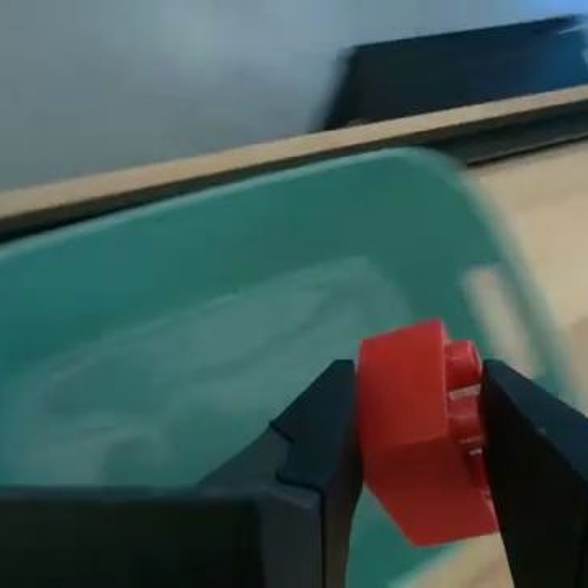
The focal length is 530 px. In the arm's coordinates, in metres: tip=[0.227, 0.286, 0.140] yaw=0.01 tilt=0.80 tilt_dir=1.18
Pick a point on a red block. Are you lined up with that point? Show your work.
Red block: at (422, 432)
Going straight down, the gripper lands at: (415, 391)
Offset right in the picture ≈ -0.007 m
Offset up in the picture ≈ -0.011 m
Picture right, in the arm's axes = (cos(yaw), sin(yaw)) = (cos(0.01), sin(0.01)) = (1.000, 0.010)
Picture up, in the arm's axes = (-sin(yaw), cos(yaw)) = (-0.010, 1.000)
Move = offset right × picture right + offset up × picture up = -0.007 × (1.000, 0.010) + (-0.011) × (-0.010, 1.000) = (-0.007, -0.011) m
Goal = tip + move = (0.227, 0.286) + (-0.007, -0.011) = (0.220, 0.275) m
Length of the move = √((-0.007)² + (-0.011)²) = 0.013 m
Lined up (within 0.02 m)? 0.013 < 0.02, so yes
